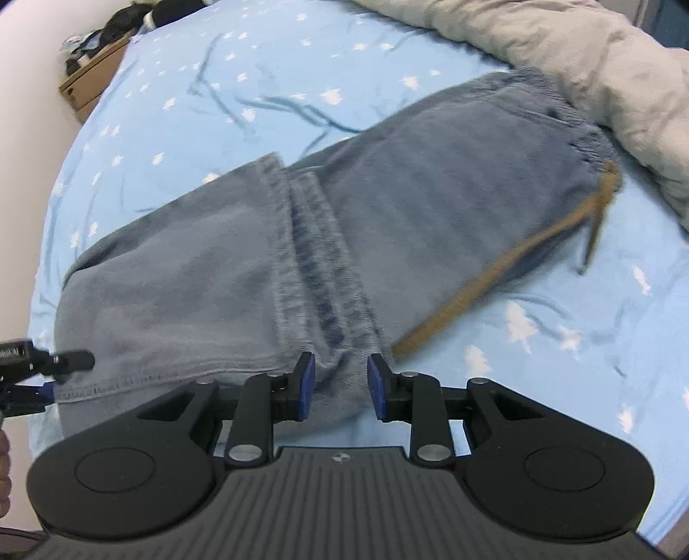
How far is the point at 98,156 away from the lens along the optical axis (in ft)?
1.46

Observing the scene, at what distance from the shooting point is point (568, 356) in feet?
0.75

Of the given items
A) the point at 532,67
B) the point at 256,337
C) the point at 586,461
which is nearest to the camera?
the point at 586,461

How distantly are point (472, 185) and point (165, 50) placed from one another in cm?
92.6

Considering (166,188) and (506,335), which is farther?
(166,188)

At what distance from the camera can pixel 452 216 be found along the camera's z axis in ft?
0.70

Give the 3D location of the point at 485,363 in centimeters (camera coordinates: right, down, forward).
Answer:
(11.6, 6.6, 24.0)

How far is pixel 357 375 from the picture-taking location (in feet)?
0.61

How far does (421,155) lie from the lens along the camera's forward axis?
24.3 centimetres

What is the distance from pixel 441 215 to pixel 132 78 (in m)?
0.87

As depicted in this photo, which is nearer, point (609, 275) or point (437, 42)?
point (609, 275)

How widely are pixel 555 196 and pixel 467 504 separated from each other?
24.6 cm

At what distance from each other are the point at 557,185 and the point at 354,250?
17.5 cm

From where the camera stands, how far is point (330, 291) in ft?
0.72

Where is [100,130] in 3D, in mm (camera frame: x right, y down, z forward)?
(-529, -330, 487)

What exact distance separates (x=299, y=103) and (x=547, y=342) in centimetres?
40.9

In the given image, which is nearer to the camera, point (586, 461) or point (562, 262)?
point (586, 461)

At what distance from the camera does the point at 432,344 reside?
0.25 m

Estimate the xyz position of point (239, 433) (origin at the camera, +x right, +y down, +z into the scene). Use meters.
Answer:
(-0.024, 0.034, 0.063)

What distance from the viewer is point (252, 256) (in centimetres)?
24.2

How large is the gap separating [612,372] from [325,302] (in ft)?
0.89

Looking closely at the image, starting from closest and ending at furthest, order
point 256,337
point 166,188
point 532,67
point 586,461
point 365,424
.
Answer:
1. point 586,461
2. point 256,337
3. point 365,424
4. point 532,67
5. point 166,188

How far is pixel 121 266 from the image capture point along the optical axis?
23.2 cm
